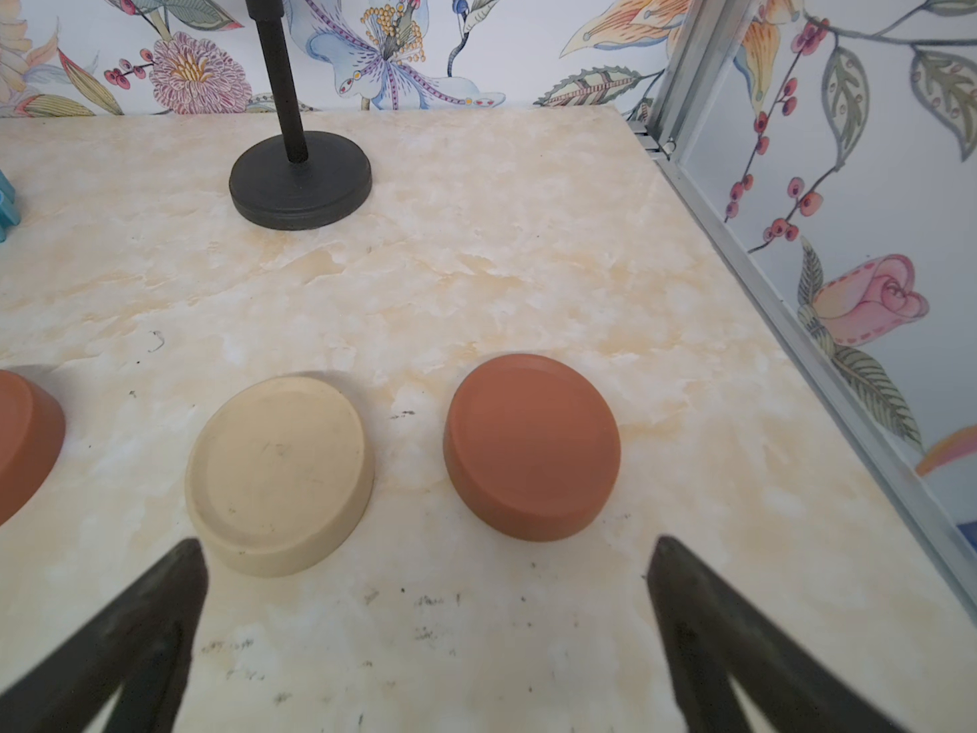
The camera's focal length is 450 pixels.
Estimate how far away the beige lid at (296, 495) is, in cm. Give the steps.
True span ≈ 8.4 cm
Edges: (220, 407), (340, 545)
Span in pixels = sqrt((340 - 220)^2 + (545 - 407)^2) = 183 px
Depth = focal length * true span / span in pixels = 450 * 8.4 / 183 = 20.7 cm
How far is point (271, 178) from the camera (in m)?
0.347
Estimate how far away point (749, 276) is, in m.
0.374
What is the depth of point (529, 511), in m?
0.191
